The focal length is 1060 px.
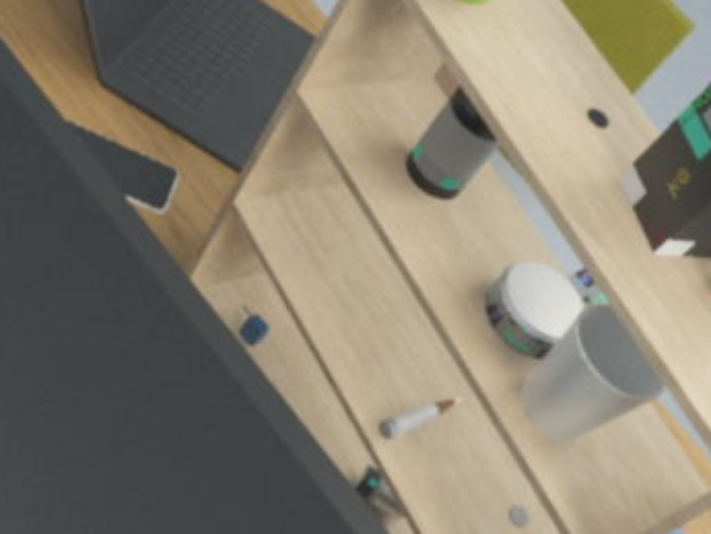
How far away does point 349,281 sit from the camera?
1.088 metres

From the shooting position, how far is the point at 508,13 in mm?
880

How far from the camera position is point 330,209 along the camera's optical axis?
113.8cm

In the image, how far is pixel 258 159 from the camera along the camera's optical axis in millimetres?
1034

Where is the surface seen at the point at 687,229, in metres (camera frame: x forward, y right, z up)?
(0.757, 0.239, 0.026)

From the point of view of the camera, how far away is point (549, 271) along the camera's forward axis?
920 millimetres

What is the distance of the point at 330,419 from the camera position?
46.58 inches

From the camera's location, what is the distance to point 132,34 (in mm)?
1383

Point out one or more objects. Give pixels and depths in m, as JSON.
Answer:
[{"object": "can", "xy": [530, 308], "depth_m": 0.881}, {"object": "bottle", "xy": [452, 149], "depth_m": 0.922}, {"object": "battery", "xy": [376, 491], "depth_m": 1.119}]

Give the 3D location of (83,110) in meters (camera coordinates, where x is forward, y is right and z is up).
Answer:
(1.306, -0.332, 0.191)

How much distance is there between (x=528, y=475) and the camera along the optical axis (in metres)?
0.829
